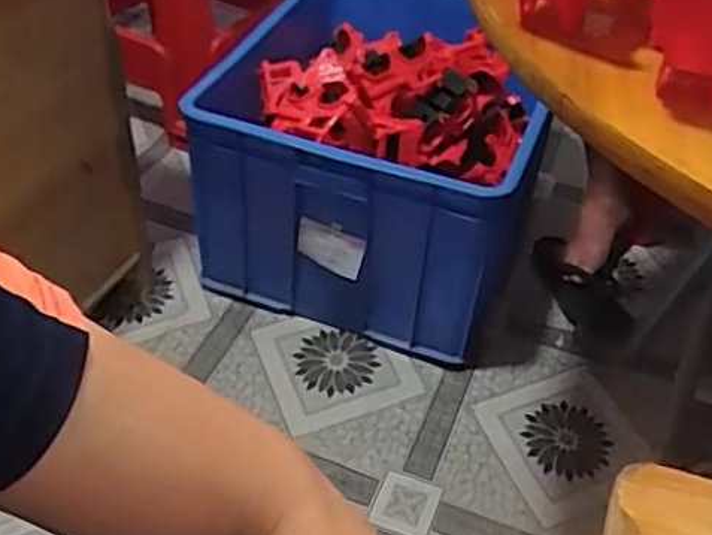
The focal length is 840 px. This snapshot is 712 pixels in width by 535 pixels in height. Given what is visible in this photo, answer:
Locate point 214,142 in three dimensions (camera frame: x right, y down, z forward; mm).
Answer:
(-204, -180, 1220)

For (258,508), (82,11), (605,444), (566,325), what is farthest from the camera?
(566,325)

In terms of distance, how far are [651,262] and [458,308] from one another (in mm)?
549

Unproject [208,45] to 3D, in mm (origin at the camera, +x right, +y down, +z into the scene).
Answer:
(-276, -415, 1586)

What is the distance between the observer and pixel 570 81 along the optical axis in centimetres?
52.9

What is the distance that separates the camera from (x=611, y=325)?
4.678 feet

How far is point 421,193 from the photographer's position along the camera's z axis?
112.7 cm

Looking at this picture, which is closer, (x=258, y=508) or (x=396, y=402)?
(x=258, y=508)

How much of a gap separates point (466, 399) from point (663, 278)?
0.494 meters

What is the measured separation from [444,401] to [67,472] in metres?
1.025

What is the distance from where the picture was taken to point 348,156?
113.4cm

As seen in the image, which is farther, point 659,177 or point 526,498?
point 526,498

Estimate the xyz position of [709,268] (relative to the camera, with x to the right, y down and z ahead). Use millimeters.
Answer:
(386, 1, 907)

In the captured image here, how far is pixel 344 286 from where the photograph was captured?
1280mm

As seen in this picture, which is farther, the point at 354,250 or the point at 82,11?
the point at 354,250

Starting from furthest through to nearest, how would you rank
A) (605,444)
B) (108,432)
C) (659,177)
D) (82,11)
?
(605,444), (82,11), (659,177), (108,432)

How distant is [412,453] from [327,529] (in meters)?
0.867

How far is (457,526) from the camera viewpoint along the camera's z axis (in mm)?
1111

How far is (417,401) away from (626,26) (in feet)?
2.215

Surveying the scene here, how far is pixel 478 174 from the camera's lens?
1.321 metres

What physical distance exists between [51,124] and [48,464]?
0.902m

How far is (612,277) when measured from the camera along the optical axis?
55.57 inches

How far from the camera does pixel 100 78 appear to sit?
111.1 centimetres
